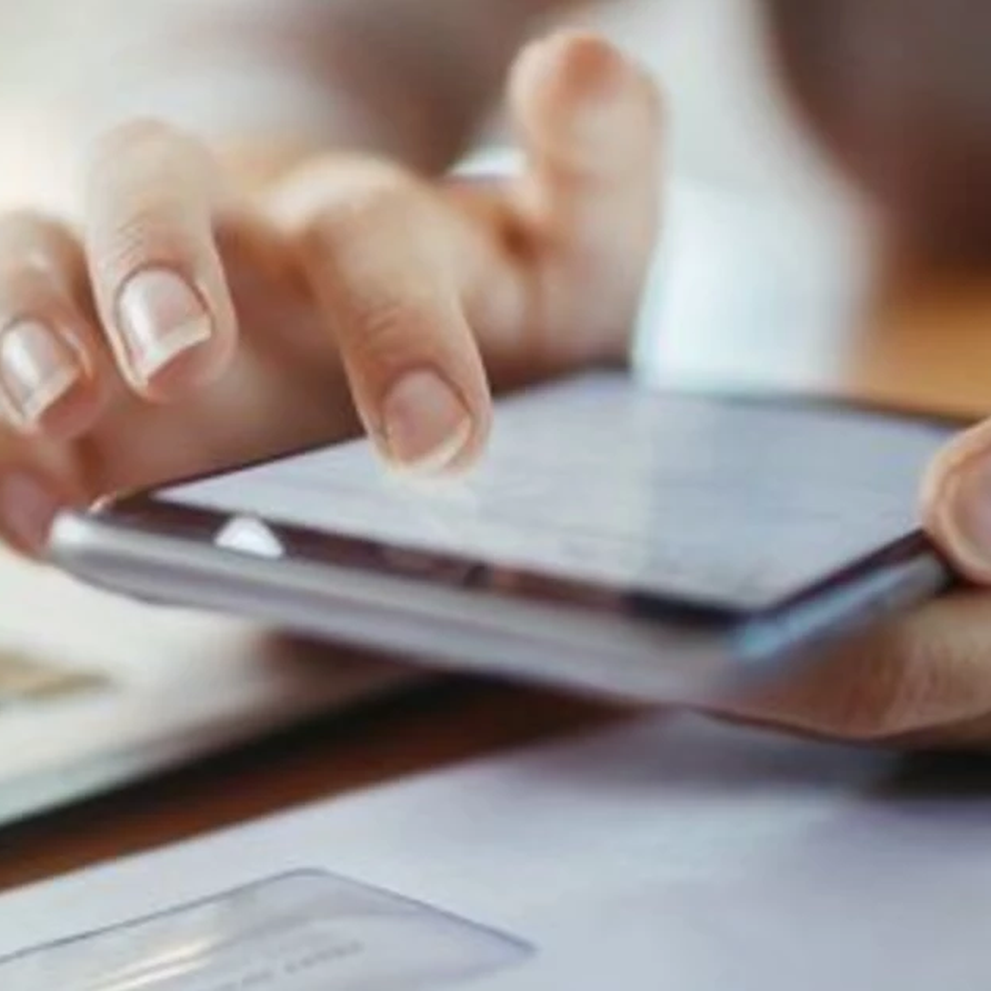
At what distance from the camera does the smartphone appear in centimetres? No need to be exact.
about 52 cm
